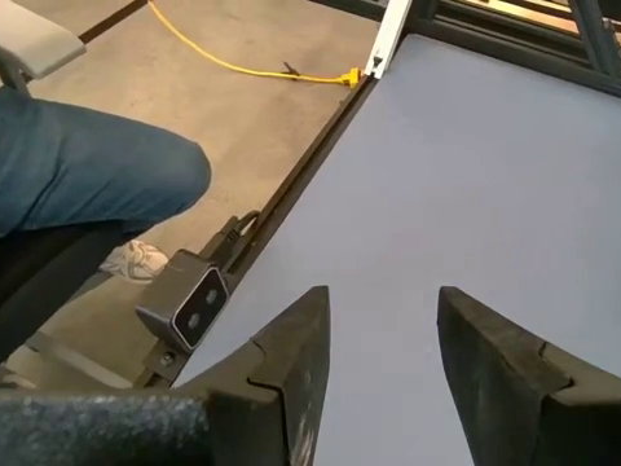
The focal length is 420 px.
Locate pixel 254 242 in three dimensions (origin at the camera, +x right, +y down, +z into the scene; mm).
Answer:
(-42, 7, 319)

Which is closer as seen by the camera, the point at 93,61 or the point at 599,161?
the point at 599,161

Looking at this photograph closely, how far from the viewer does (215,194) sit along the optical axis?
1425mm

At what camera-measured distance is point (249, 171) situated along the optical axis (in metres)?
1.481

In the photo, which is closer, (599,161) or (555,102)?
(599,161)

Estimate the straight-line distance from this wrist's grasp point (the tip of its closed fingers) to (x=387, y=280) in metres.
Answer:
0.199

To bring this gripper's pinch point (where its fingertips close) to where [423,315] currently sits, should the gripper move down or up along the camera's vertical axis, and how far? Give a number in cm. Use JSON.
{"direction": "down", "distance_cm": 3.9}

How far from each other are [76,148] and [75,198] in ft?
0.246

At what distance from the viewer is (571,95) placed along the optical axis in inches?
16.94

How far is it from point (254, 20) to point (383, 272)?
6.812 ft

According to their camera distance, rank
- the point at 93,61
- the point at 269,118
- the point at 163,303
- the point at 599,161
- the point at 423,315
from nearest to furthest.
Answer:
the point at 163,303
the point at 423,315
the point at 599,161
the point at 269,118
the point at 93,61

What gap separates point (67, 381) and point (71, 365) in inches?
1.56

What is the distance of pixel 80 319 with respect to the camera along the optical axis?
1174 millimetres

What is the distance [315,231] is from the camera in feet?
1.076

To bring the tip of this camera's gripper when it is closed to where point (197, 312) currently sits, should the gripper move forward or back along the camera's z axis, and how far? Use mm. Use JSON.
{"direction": "forward", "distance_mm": 146}

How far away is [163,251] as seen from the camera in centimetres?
129.4

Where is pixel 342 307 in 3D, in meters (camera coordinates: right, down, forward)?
(0.023, 0.052, 0.291)

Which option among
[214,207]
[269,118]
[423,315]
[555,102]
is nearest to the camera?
[423,315]

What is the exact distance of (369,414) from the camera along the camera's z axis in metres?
0.250

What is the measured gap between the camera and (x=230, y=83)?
5.808 feet

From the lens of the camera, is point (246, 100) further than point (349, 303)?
Yes

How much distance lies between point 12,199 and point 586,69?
0.744 m

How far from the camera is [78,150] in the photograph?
647mm

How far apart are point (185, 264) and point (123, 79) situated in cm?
179.4

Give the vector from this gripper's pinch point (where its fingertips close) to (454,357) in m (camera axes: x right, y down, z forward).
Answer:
(0.011, 0.008, -0.020)

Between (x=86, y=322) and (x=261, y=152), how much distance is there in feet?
2.552

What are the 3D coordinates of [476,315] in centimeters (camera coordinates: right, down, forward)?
(3.4, 1.7, 8.3)
